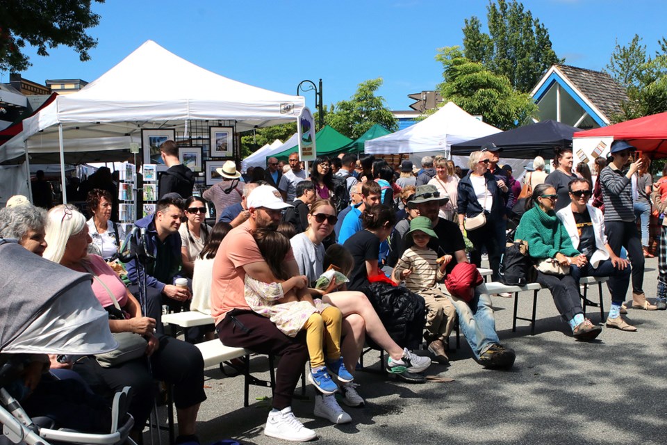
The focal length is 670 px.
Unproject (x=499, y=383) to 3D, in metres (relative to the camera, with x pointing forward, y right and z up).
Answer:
(5.34, 1.32, -1.28)

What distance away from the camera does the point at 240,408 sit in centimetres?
490

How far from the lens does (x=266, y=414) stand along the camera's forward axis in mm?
4742

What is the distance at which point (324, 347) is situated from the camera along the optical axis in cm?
459

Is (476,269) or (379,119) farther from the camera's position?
(379,119)

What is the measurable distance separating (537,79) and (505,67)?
3415 mm

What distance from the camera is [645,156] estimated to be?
400 inches

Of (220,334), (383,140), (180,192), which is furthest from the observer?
(383,140)

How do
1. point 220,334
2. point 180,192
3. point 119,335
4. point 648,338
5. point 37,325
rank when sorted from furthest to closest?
point 180,192 → point 648,338 → point 220,334 → point 119,335 → point 37,325

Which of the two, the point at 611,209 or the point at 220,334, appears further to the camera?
the point at 611,209

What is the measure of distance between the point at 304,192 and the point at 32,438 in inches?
208

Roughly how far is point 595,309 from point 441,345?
3303 millimetres

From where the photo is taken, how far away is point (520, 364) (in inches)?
230

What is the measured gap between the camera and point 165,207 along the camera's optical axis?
18.3 feet

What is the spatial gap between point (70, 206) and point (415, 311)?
2793 mm

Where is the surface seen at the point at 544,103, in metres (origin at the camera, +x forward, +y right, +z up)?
(27.83, 8.75, 4.94)

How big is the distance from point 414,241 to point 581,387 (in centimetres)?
183

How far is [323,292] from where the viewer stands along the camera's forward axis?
4.96m

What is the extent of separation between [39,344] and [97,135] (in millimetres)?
14671

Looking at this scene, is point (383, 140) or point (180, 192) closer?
point (180, 192)

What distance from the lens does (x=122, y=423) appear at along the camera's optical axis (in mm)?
3064

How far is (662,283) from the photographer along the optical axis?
8.02 metres

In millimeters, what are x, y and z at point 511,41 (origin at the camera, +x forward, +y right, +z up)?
(66625, 17700, 17976)
